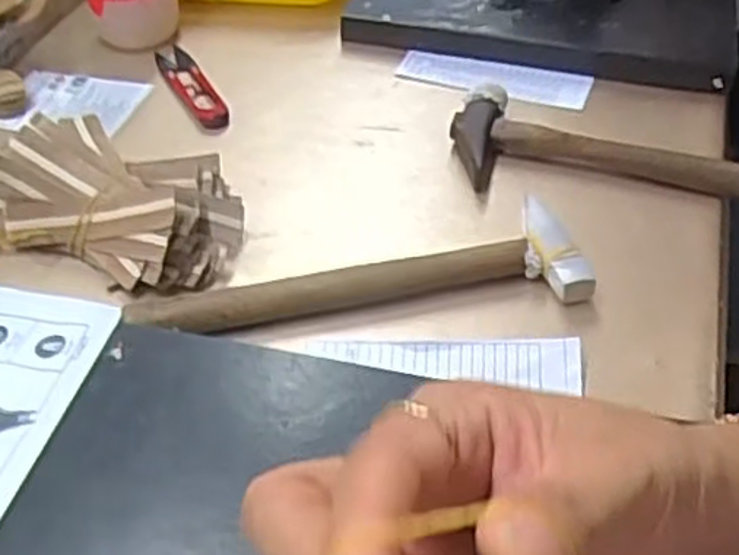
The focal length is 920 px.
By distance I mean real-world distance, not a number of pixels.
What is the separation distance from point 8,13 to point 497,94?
344 mm

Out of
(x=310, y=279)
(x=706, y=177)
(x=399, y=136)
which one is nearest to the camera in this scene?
(x=310, y=279)

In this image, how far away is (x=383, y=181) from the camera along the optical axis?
602 millimetres

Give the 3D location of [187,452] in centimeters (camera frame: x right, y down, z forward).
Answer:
(-8.2, 7.9, 42.3)

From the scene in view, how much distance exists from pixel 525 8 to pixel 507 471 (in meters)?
0.574

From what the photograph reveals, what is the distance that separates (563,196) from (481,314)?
118 millimetres

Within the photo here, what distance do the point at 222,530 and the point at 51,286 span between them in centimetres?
21.3

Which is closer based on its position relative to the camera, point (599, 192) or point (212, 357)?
point (212, 357)

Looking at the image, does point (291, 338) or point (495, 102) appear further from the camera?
point (495, 102)

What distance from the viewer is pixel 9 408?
0.469 m

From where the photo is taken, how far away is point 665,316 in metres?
0.507

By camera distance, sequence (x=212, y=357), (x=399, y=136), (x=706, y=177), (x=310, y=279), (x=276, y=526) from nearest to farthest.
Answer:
(x=276, y=526), (x=212, y=357), (x=310, y=279), (x=706, y=177), (x=399, y=136)

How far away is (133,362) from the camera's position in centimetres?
46.0

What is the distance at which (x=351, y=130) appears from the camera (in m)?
0.635

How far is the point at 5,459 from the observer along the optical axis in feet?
1.465

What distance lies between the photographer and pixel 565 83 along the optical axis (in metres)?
0.678

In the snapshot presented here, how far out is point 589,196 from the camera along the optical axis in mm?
582

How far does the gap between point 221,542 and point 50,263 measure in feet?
0.757

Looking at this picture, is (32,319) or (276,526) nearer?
(276,526)

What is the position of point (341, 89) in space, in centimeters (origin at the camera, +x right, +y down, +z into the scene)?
(-2.1, -13.9, 67.9)

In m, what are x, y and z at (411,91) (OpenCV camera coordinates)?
(0.031, -0.137, 0.673)

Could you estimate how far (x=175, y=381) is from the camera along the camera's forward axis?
1.476 feet

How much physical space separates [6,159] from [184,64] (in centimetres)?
18.8
